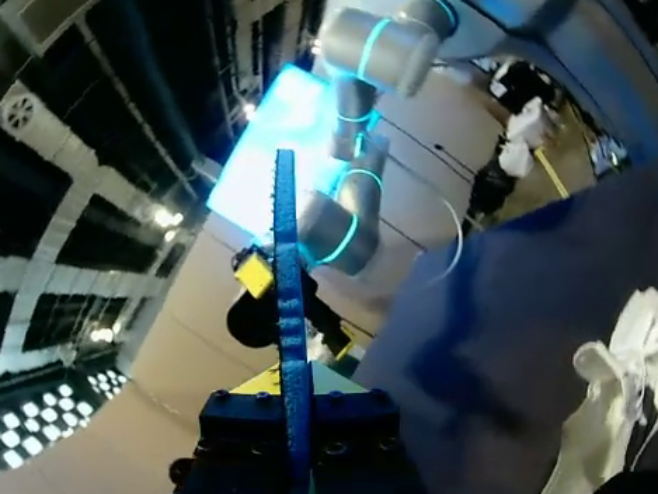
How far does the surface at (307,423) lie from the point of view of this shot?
roughly 0.07 m
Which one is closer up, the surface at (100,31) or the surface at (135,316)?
the surface at (100,31)
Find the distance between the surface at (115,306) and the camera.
roughly 5.37 m
